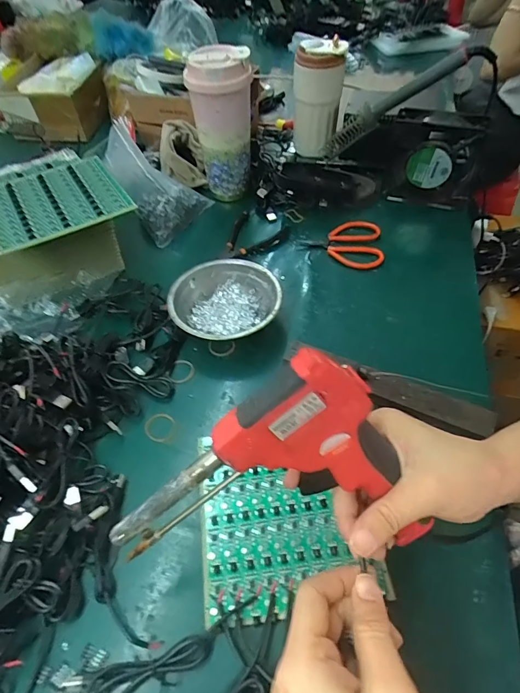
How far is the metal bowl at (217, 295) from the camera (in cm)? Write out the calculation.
Edges: (166, 299), (282, 299)
Physical size ≈ 13.4 cm
Size in the image = 282 - 166 = 116 px
Focal length ≈ 400 px
Depth = focal length × physical size / size in the image = 400 × 13.4 / 116 = 46.2 cm
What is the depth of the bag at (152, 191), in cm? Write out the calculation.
Edges: (111, 125), (205, 209)
Physical size ≈ 18.1 cm
Size in the image = √((205 - 111)² + (209 - 125)²) = 126 px
Depth = focal length × physical size / size in the image = 400 × 18.1 / 126 = 57.5 cm
